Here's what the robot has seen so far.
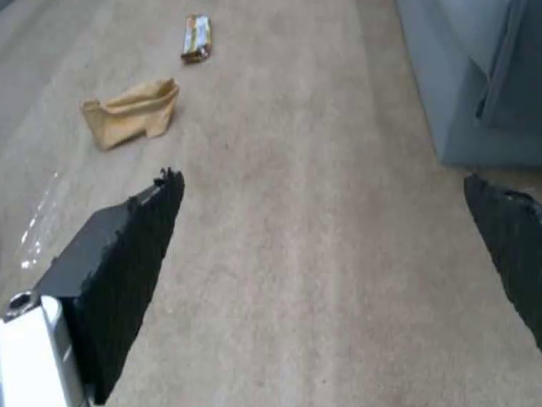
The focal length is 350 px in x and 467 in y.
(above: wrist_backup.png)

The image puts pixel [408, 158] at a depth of 0.64 m.
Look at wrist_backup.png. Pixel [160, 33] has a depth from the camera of 0.98 m.
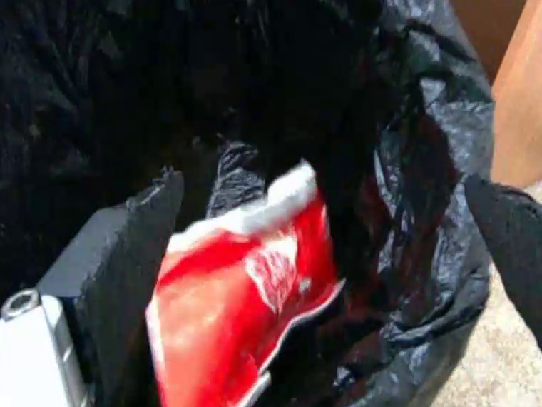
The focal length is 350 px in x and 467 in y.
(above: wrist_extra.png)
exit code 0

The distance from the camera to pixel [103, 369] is 0.08 m.
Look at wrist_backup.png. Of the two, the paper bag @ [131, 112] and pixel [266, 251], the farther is the paper bag @ [131, 112].
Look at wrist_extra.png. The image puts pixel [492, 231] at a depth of 0.10 m.
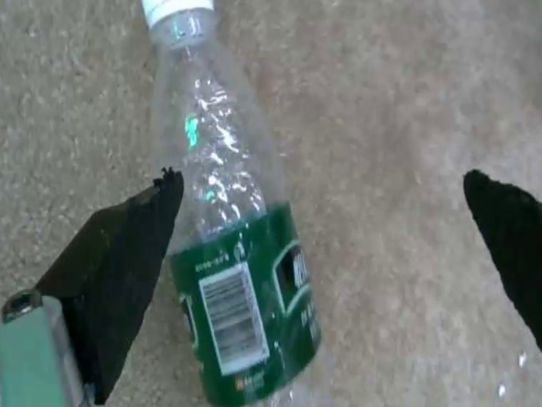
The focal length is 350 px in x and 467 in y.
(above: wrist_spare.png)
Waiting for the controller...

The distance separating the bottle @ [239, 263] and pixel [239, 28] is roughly 0.10 m.
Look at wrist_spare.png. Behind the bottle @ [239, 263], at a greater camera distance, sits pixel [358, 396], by 0.09 m.
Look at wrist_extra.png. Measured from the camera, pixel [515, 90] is 0.38 m away.
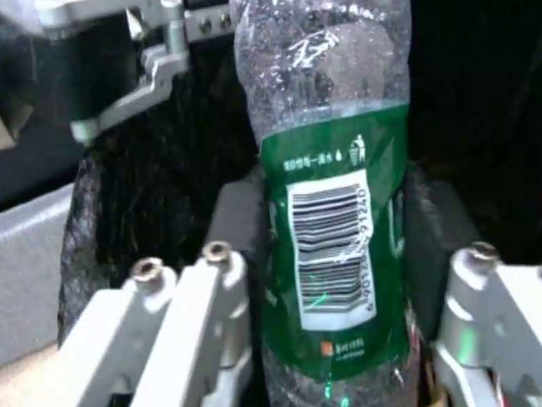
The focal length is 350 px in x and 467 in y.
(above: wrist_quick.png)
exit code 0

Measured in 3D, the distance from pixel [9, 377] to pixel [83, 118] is 0.59 m.
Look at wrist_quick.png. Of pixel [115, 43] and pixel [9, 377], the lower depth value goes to pixel [115, 43].
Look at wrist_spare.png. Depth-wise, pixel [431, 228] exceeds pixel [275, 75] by 0.05 m.
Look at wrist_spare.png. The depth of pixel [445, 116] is 0.24 m.
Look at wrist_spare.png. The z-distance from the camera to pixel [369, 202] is 0.23 m.
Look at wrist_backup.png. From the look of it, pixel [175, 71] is 0.87 m from the camera.
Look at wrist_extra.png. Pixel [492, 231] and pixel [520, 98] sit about 0.39 m from each other.
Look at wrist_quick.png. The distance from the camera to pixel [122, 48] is 0.15 m.
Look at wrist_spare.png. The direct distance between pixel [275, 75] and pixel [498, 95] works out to 0.19 m.
